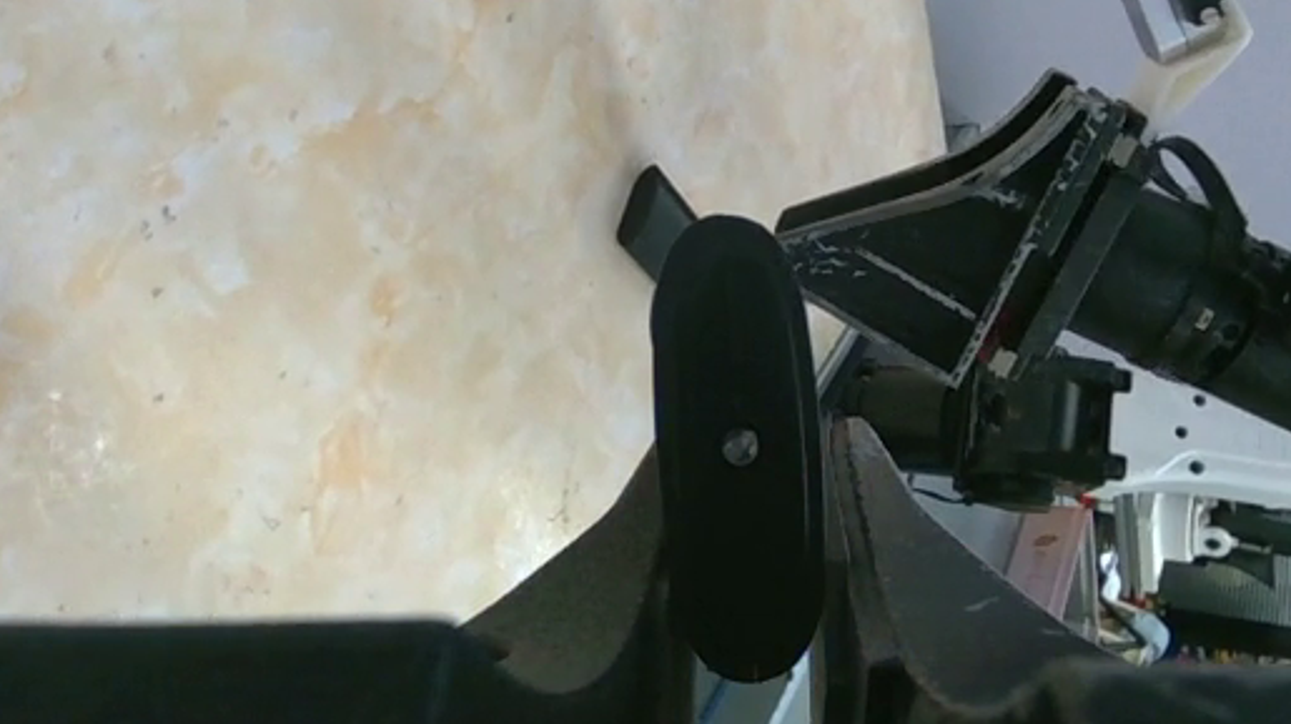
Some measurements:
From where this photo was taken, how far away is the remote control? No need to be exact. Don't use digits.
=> Nine centimetres.
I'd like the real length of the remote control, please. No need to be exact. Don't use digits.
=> Four centimetres.
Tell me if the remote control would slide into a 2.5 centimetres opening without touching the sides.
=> Yes.
